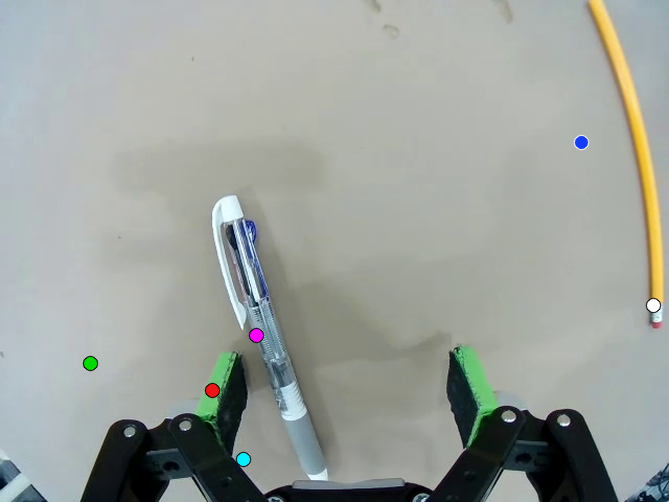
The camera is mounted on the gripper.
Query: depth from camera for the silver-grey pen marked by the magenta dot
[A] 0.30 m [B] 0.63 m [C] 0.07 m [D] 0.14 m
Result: [D]
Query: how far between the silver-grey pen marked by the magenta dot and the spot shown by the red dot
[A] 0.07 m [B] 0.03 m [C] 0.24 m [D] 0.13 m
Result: [B]
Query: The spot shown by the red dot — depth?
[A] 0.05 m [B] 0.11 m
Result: [B]
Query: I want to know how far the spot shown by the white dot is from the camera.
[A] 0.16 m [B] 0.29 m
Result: [A]
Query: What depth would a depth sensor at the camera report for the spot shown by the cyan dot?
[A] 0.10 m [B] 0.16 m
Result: [B]
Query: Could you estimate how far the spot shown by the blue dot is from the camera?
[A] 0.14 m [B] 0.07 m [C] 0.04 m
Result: [A]
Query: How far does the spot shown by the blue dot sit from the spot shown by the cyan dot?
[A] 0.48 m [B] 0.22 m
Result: [B]
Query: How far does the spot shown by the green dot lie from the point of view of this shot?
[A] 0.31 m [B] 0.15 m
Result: [B]
